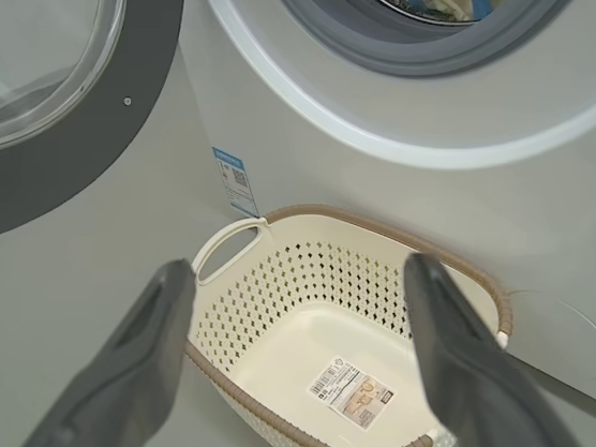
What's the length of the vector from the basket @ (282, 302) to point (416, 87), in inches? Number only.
12.1
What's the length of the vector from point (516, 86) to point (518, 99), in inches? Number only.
0.4
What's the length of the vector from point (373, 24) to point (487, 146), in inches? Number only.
5.9
